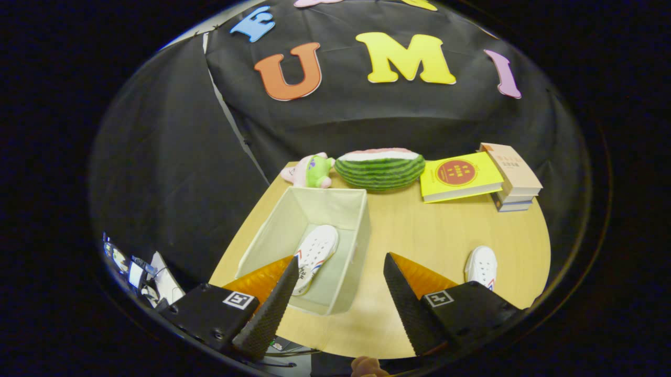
Query: camera to the striped watermelon toy at x=380, y=168 distance pls
Result: Around 47.0 centimetres.
Query: From the camera, how far is the point at x=423, y=248?
Result: Roughly 35.7 centimetres.
Query: Is it the wooden counter at x=419, y=225 or the point at x=274, y=141 that's farther from the camera?
Result: The point at x=274, y=141 lies farther out.
Query: Please tell me the depth of the pale fabric storage box at x=350, y=209 as seen from the camera.
Result: Approximately 38.9 centimetres.
Query: So how far away from us is the point at x=417, y=287 in this picture?
Result: It's roughly 8.5 centimetres from the lens.
Query: camera to the point at x=471, y=120 distance pls
Result: Estimated at 48.0 centimetres.
Query: Does the point at x=381, y=156 lie beyond 100 centimetres of the camera? (yes/no)
Result: no
Query: Less than 80 centimetres from the camera: is that where the point at x=475, y=225 is? (yes/no)
Result: yes
